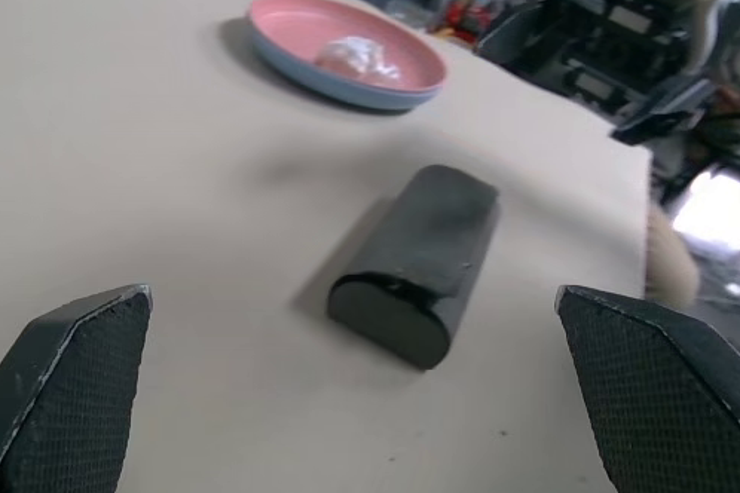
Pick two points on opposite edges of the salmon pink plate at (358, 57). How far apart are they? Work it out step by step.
True size ≈ 18.3 cm
Endpoints: (250, 21), (442, 85)
Apparent size = √((442 − 250)² + (85 − 21)²) = 202 px
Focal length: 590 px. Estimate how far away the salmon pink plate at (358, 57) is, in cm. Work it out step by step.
Distance = focal length × true size / apparent size = 590 × 18.3 / 202 = 53.5 cm
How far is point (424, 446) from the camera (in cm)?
23.2
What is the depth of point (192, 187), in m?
0.323
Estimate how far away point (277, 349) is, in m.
0.249
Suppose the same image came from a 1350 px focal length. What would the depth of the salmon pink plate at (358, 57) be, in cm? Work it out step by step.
Distance = focal length × true size / apparent size = 1350 × 18.3 / 202 = 122.3 cm
